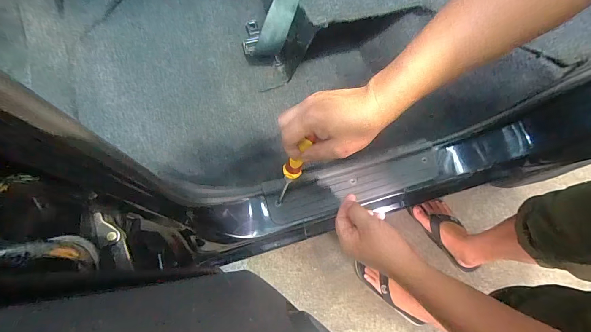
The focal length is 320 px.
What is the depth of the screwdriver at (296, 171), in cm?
49.7
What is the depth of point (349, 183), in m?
0.58
